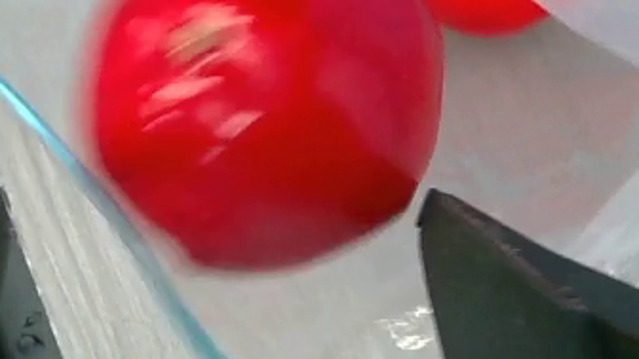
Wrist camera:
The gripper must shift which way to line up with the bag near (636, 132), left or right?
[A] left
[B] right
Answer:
B
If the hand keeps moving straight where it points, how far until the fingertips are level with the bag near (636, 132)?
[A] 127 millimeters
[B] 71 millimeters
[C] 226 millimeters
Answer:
A
